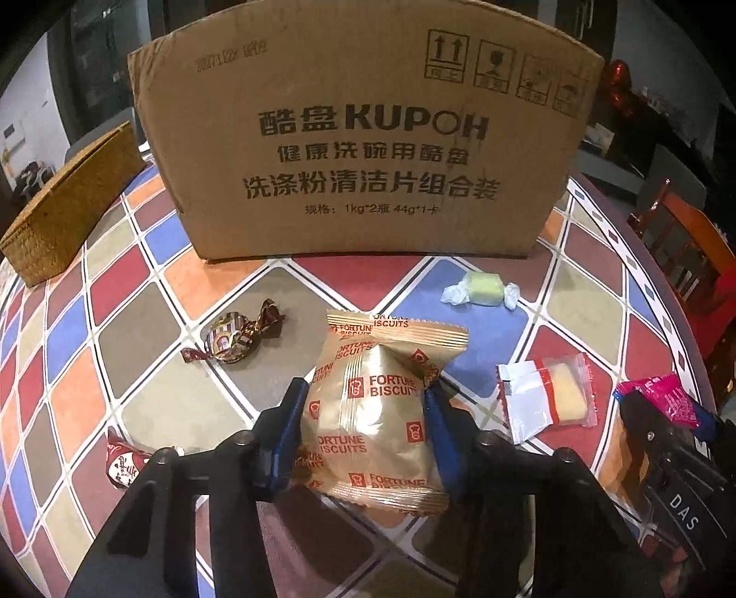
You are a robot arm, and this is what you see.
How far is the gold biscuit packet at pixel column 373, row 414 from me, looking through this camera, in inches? around 3.3 inches
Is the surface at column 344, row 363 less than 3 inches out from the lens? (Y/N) N
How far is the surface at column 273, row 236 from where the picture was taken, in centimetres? around 15.4 centimetres
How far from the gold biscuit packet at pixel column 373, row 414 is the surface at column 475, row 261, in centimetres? around 13.0 centimetres
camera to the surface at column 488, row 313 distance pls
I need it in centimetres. around 14.9 centimetres
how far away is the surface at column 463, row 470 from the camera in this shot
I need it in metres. around 0.065 metres
